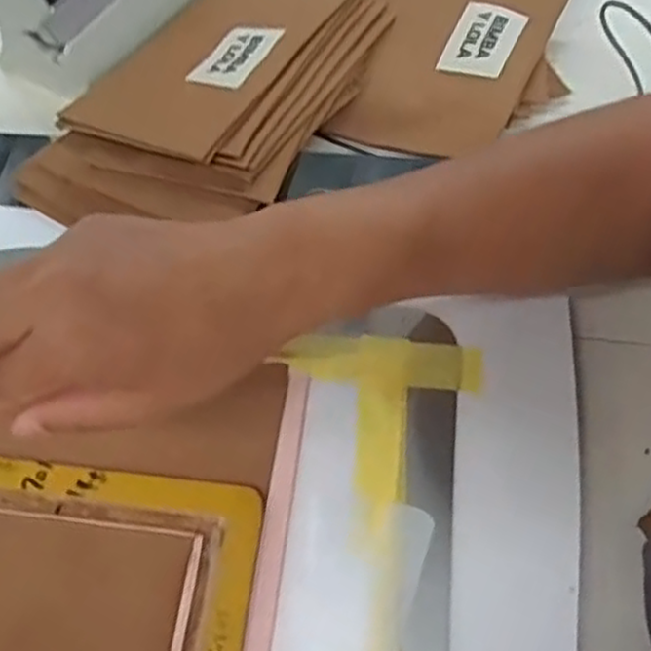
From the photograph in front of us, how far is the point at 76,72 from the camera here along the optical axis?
48.0 cm

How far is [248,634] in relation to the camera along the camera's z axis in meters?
0.308

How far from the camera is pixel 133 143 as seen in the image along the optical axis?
431 millimetres

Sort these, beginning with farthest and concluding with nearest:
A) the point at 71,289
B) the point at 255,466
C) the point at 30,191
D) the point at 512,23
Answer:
the point at 512,23 > the point at 30,191 > the point at 255,466 > the point at 71,289

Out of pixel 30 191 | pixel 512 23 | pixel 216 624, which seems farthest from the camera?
pixel 512 23

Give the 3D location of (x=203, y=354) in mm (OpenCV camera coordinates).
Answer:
(-47, 11, 282)

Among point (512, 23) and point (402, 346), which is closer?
point (402, 346)

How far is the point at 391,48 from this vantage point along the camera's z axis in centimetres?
49.1

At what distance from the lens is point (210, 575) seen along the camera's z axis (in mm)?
320

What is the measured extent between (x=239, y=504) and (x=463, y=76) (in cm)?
29.6

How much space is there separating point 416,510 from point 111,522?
139 millimetres

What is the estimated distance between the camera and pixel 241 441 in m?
0.349

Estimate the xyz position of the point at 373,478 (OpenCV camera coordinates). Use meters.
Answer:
(0.022, 0.071, 0.343)

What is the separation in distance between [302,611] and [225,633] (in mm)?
34

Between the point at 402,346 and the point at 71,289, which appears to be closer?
the point at 71,289

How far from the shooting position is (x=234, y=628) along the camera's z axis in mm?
308

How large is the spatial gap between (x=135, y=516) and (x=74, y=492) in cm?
3.2

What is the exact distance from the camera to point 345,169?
45.4cm

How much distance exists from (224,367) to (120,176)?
186 mm

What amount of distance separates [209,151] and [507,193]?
175 mm

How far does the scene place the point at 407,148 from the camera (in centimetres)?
45.9

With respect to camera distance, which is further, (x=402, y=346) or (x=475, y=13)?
(x=475, y=13)

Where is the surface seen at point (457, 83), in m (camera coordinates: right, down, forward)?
(0.081, -0.148, 0.467)
